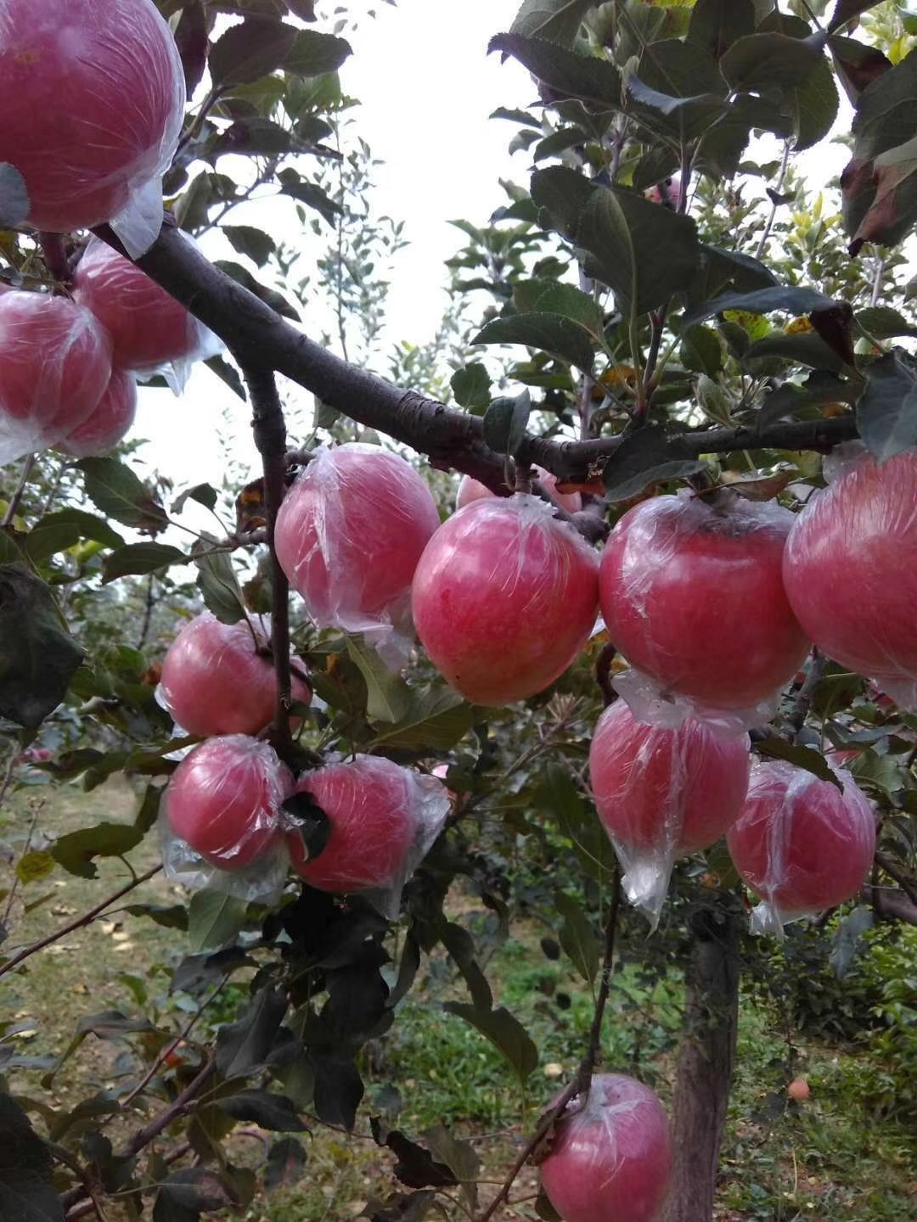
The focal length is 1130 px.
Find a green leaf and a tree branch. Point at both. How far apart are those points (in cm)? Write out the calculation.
Green leaf: at (543, 336), depth ≈ 50.9 cm
Tree branch: at (395, 402), depth ≈ 56.2 cm
Gap across the image ≈ 7.3 cm
Depth gap = 56.2 - 50.9 = 5.3 cm
Total distance = √(gap across the image² + depth gap²) = √(7.3² + 5.3²) = 9.0 cm
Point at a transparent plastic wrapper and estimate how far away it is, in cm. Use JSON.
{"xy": [702, 608], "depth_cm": 45.9}
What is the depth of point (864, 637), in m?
0.427
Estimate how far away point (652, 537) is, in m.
0.476
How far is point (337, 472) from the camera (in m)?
0.604
